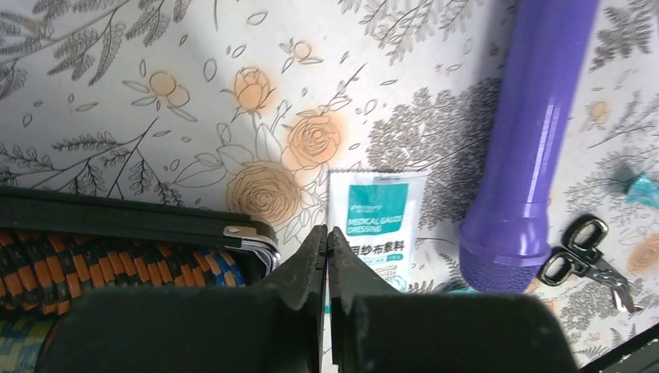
(1) to reach the gauze dressing packet at pixel column 374, row 210 do the jaws go right?
Options: Yes | No
Solution: Yes
(2) Is the target, the purple cylinder at pixel column 504, row 248, left or right of where the fingers are?
Options: left | right
Solution: right
(3) please estimate depth for the purple cylinder at pixel column 504, row 248
Options: 17.8 centimetres | 9.7 centimetres
Solution: 17.8 centimetres
(4) Would the hand remain short of the gauze dressing packet at pixel column 374, row 210 following a 1 centimetre forward move along its axis?
Options: No | Yes
Solution: Yes
